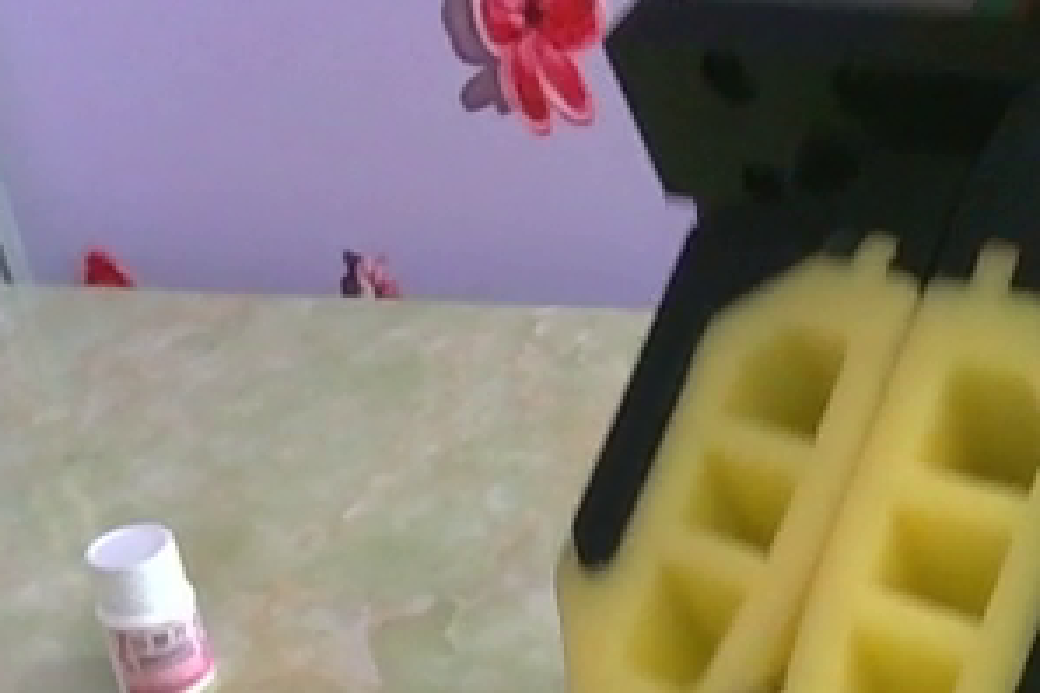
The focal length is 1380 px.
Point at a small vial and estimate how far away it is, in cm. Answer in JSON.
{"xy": [145, 603], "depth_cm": 40.7}
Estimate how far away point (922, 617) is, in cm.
11.0
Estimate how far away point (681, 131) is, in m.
0.15
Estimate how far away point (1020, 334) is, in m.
0.11
